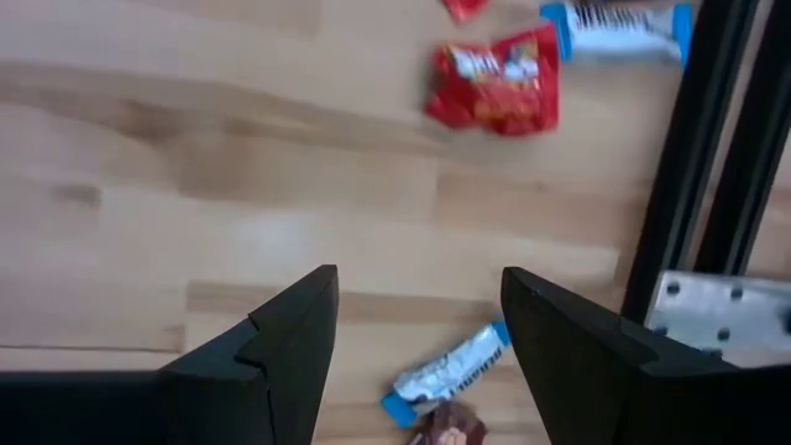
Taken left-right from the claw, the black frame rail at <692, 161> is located 7 inches to the right.
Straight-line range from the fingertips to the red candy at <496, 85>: 5 inches.
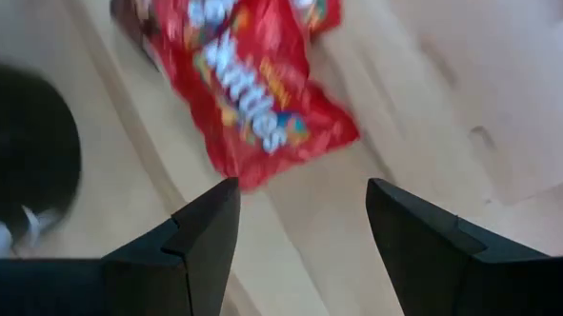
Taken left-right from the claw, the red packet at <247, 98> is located 1 inch to the left.
